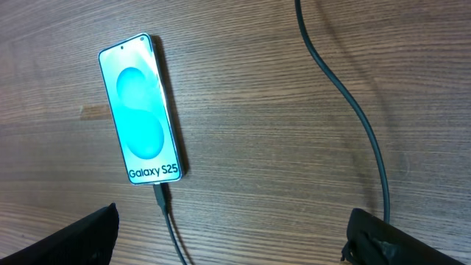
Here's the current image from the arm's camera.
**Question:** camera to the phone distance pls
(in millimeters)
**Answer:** 237 millimetres

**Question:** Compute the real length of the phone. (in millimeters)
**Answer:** 145 millimetres

